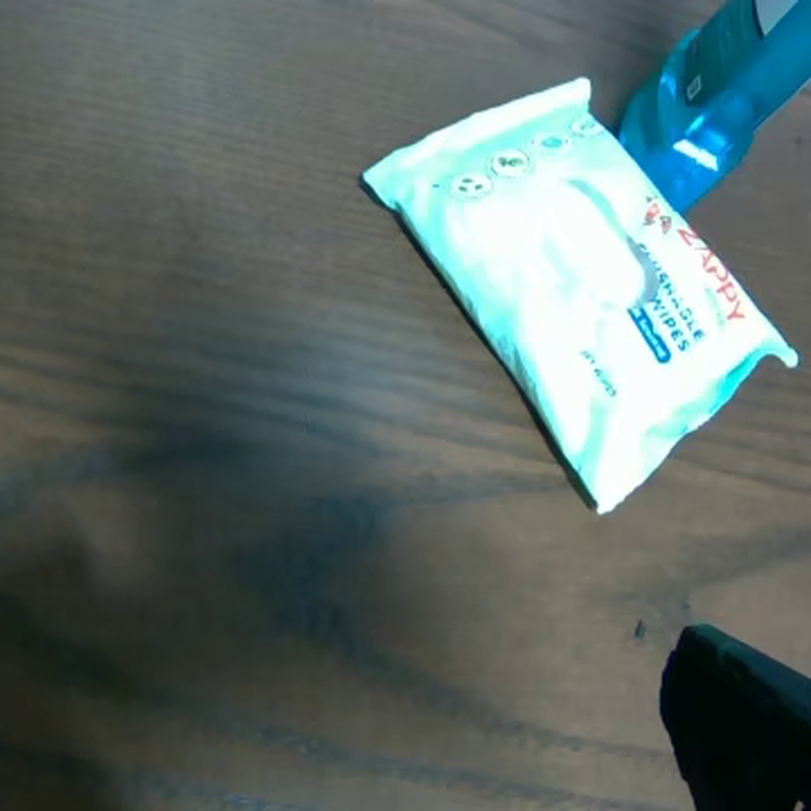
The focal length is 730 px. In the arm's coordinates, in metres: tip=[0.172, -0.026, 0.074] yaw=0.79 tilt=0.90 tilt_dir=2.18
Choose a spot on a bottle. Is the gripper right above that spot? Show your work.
Bottle: at (749, 57)
Going straight down, the gripper lands at: (217, 698)
Gap right in the picture ~ 0.141 m
Gap up in the picture ~ 0.179 m
Picture right, in the arm's axes = (cos(yaw), sin(yaw)) = (cos(0.79), sin(0.79)) = (0.704, 0.710)
Picture up, in the arm's axes = (-sin(yaw), cos(yaw)) = (-0.710, 0.704)
Move = gap right * picture right + gap up * picture up = 0.141 * (0.704, 0.710) + 0.179 * (-0.710, 0.704) = (-0.028, 0.226) m
Target = tip + move = (0.172, -0.026) + (-0.028, 0.226) = (0.144, 0.200) m
Distance to move = sqrt((-0.028)**2 + 0.226**2) = 0.228 m
Lined up (within 0.02 m)? 0.228 >= 0.02, so no
